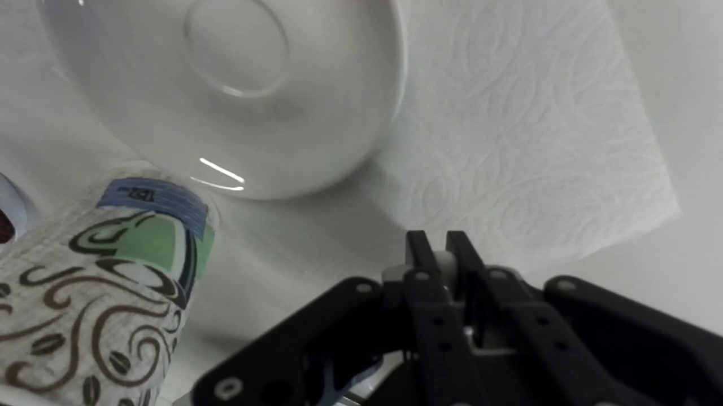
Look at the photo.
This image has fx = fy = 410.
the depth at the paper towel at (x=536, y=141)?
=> 16.5 centimetres
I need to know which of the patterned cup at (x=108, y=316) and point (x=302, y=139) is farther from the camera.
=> point (x=302, y=139)
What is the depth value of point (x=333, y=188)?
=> 19.4 centimetres
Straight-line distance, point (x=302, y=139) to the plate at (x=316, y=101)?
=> 1.7 centimetres
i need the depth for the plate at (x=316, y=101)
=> 15.9 centimetres
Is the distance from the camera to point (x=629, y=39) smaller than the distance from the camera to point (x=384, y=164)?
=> yes
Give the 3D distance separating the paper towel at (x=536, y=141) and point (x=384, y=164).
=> 6.2 centimetres
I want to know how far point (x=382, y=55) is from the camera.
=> 14.6 centimetres
